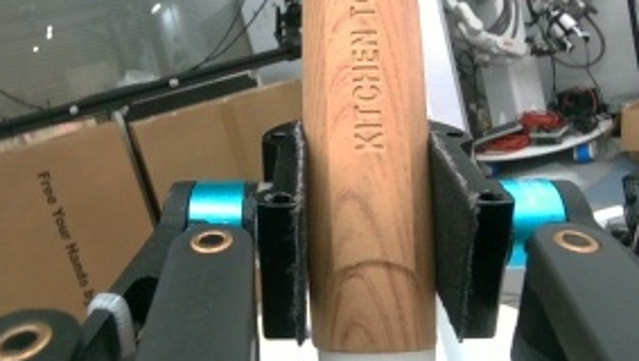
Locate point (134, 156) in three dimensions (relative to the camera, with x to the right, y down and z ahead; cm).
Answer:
(-76.7, -10.0, 201.4)

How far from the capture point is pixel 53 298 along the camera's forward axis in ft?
6.183

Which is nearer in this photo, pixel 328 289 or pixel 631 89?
pixel 328 289

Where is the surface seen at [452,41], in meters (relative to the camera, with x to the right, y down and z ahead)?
(0.779, -0.815, 2.833)

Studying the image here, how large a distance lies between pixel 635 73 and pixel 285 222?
11.106 feet

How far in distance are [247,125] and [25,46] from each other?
119.3cm

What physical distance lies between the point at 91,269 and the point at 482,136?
226.0 centimetres

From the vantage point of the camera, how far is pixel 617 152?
8.876ft

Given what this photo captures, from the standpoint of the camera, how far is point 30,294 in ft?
6.077

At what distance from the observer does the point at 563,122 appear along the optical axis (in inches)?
111.38

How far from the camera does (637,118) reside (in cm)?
233.1

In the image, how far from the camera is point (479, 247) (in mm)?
79

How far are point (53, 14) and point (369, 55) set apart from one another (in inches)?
107.38

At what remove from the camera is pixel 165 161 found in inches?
79.40

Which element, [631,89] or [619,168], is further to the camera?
[631,89]

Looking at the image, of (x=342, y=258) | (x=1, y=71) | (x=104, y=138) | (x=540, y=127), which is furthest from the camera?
(x=540, y=127)

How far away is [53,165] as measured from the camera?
6.054 ft

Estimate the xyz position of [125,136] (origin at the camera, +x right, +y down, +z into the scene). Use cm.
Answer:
(-79.3, -18.1, 198.0)

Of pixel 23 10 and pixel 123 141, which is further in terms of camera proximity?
pixel 23 10

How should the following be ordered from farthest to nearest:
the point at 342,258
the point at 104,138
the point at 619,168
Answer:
the point at 619,168
the point at 104,138
the point at 342,258

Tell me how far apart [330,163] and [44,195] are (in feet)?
6.678

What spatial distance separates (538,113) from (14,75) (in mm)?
2796

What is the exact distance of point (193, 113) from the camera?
6.737 ft
